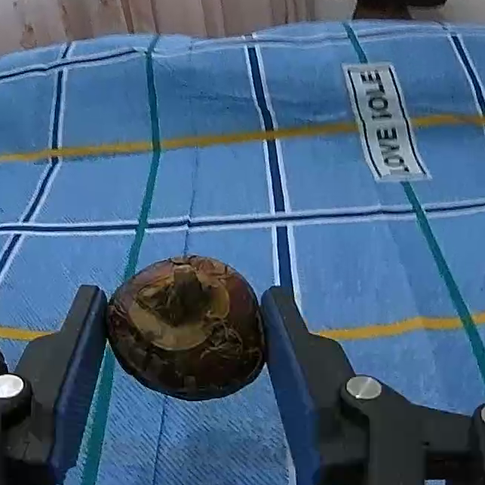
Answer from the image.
The span of the dark brown round fruit located at (185, 327) from edge to edge is 1.5 inches.
The distance from the camera to the dark brown round fruit located at (185, 327) is 4.1 inches.
